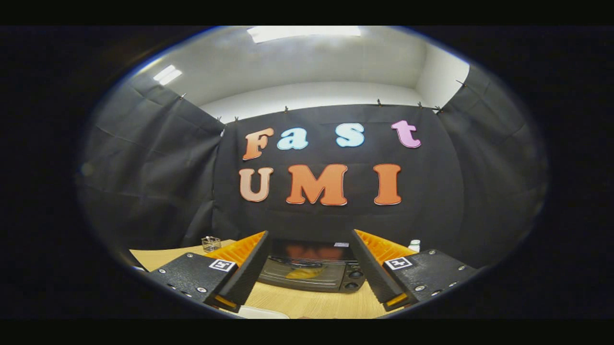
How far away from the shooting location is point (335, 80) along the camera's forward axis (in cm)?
178.0

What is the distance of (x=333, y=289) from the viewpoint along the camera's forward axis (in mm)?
327

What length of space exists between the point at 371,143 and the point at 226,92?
7.664 feet

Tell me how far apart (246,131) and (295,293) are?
4.102 feet

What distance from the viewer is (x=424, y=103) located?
5.044 feet

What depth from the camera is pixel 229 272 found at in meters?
0.064

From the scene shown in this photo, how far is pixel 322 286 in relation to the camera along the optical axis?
1.088 feet

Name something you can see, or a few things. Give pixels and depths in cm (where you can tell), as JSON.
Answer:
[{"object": "small clear container", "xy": [210, 243]}, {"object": "wooden table", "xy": [307, 302]}, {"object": "black toaster oven", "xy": [309, 270], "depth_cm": 34.4}, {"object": "white bottle cap", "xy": [414, 245]}]

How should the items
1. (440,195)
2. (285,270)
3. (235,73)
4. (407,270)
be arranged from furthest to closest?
(235,73), (440,195), (285,270), (407,270)

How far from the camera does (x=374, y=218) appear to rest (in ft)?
2.644

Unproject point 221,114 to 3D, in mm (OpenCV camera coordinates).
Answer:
(-1333, -1101, 1881)

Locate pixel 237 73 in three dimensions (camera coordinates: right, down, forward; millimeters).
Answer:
(-1004, -1673, 1488)

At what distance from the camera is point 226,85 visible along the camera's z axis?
5.516 ft

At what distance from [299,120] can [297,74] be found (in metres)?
1.308

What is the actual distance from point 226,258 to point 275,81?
2419 mm

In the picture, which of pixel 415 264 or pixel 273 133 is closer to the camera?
pixel 415 264

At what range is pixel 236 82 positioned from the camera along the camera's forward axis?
5.462ft

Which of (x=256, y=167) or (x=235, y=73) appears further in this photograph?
(x=235, y=73)
